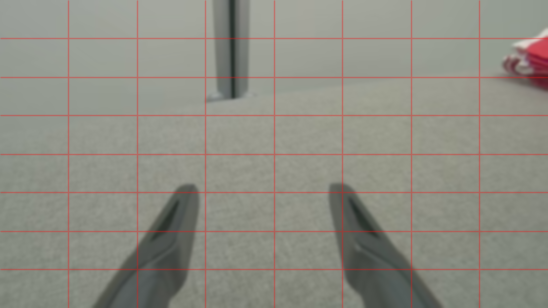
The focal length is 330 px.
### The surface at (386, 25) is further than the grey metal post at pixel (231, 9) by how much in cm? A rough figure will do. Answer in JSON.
{"value_cm": 11}

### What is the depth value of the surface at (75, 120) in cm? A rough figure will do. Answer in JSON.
{"value_cm": 59}

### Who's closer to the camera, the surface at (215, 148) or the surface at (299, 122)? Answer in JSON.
{"value": "surface at (215, 148)"}

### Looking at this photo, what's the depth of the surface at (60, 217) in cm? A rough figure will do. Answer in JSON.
{"value_cm": 18}

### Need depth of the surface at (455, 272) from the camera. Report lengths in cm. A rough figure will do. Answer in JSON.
{"value_cm": 15}

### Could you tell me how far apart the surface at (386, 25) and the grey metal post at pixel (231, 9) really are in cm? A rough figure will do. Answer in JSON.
{"value_cm": 34}

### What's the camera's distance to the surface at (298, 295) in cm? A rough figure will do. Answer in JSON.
{"value_cm": 14}

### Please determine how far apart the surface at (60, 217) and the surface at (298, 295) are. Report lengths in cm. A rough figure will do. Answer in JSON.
{"value_cm": 14}

